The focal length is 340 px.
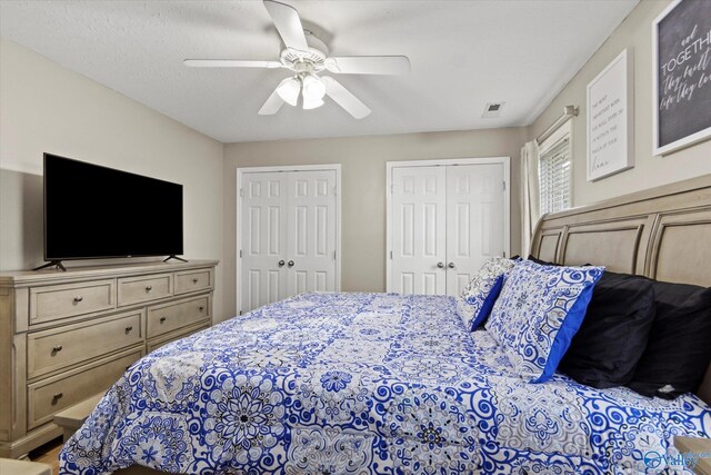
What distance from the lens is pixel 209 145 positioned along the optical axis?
4.28 meters

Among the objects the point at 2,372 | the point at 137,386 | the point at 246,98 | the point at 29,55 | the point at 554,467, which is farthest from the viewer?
the point at 246,98

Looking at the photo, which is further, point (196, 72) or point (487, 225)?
point (487, 225)

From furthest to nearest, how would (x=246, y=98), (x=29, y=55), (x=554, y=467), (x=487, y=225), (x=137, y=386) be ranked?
(x=487, y=225), (x=246, y=98), (x=29, y=55), (x=137, y=386), (x=554, y=467)

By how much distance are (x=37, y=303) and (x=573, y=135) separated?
147 inches

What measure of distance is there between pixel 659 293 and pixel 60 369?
10.0ft

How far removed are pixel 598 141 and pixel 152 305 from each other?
3467 millimetres

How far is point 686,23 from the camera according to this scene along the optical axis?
145 cm

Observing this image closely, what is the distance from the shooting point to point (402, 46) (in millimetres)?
2268

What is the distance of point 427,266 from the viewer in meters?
4.04

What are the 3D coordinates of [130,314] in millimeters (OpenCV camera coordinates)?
(-1702, 580, 2592)

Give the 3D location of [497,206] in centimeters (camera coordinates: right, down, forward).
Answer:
(162, -36, 391)

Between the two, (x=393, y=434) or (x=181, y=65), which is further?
(x=181, y=65)

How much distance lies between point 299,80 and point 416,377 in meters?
1.91

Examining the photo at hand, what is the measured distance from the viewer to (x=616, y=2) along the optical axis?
6.02ft

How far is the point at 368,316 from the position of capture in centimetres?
209

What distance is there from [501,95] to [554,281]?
7.64 feet

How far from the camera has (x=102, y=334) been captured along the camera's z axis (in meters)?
2.37

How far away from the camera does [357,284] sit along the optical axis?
4.21 meters

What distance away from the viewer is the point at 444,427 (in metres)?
1.07

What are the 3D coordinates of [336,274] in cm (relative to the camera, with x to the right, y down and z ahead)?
(-24, 45, 424)

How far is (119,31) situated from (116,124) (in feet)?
3.66
